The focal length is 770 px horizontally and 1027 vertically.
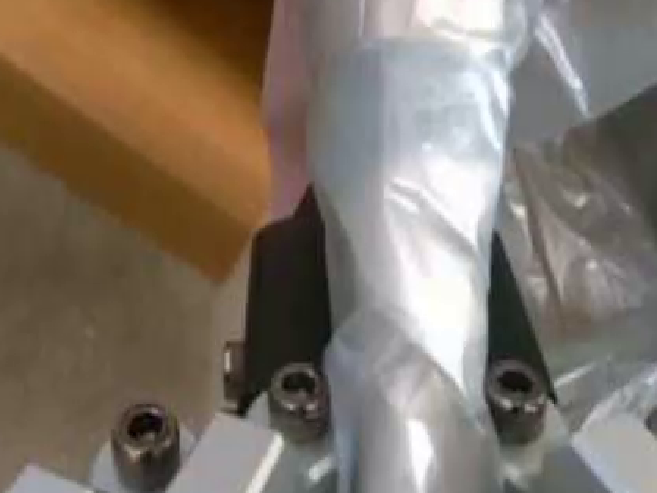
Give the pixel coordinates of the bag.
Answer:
(416,253)

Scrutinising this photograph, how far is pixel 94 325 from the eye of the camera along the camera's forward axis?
1.415 feet

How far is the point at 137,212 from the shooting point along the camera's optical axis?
45.2cm

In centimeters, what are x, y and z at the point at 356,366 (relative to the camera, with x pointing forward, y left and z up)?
(9.6, -0.3, -1.1)

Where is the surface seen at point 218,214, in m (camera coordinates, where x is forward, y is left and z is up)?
(0.428, 0.062, 0.014)

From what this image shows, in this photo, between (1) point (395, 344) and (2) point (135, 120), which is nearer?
(1) point (395, 344)

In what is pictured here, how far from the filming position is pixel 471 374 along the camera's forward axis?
9.7 centimetres

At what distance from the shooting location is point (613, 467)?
3.31 inches

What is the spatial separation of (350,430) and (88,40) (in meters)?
0.354

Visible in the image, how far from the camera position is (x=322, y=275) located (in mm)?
116

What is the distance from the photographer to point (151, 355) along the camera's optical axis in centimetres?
44.5

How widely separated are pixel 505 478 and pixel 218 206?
13.44 inches

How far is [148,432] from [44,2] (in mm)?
346

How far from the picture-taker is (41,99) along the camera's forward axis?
1.269ft

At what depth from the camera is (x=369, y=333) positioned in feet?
0.320

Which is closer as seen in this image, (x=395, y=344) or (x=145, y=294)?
(x=395, y=344)

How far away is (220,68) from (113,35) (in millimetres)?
68
